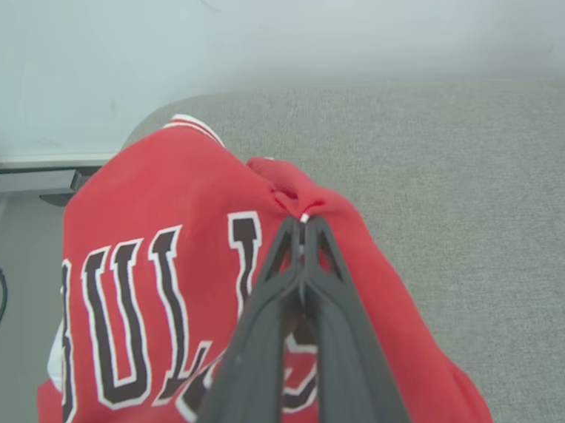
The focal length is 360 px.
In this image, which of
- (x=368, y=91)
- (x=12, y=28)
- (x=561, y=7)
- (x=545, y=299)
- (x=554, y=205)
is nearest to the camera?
(x=545, y=299)

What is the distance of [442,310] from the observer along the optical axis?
0.23 meters

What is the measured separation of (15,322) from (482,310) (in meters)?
0.73

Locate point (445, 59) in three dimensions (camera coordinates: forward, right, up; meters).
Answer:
(0.461, 0.217, 0.203)

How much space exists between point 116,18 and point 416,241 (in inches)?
16.80

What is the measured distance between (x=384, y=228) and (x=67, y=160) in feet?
2.12

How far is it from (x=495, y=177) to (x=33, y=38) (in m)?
0.56

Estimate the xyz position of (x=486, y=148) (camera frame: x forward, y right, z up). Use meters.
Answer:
(0.294, 0.172, 0.053)

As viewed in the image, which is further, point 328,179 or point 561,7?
point 561,7

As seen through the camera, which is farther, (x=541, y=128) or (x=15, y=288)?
(x=15, y=288)

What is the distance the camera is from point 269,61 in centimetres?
47.7

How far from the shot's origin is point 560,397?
206 mm

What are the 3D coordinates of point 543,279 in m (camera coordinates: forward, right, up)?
(0.236, 0.176, -0.046)

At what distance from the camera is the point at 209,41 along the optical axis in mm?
452

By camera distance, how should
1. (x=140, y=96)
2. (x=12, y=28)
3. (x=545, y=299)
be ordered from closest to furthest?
(x=545, y=299), (x=12, y=28), (x=140, y=96)

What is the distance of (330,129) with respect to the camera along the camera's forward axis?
0.32 meters

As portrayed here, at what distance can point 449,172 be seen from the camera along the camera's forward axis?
0.932 ft

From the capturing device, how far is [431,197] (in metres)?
0.27

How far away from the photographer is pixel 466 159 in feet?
0.95

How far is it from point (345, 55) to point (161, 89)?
0.881 ft

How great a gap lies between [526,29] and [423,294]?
0.39m

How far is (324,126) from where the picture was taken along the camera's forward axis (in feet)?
1.06

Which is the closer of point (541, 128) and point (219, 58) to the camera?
point (541, 128)
